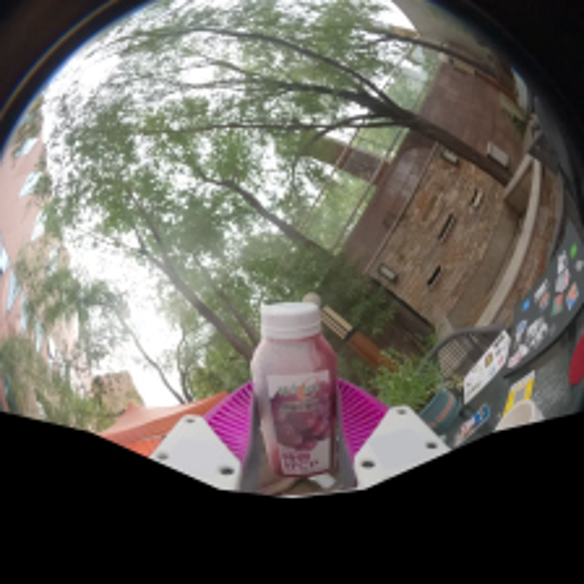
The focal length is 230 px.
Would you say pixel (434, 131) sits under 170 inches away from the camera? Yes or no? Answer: yes
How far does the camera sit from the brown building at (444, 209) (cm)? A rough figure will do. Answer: 258 centimeters
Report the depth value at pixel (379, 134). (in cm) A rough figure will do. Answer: 289 centimeters
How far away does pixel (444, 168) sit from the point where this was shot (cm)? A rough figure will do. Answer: 248 centimeters
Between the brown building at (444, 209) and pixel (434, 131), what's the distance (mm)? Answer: 1419 millimeters
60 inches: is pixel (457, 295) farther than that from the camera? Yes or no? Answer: yes
